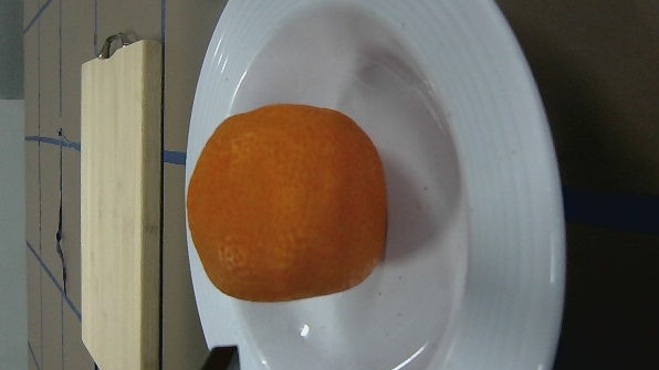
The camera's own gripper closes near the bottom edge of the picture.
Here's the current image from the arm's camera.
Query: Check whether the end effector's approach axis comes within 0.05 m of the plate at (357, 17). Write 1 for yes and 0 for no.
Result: 0
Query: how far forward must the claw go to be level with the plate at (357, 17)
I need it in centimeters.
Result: Close to 3.0 cm.
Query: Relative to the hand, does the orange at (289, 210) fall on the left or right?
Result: I'm going with left.
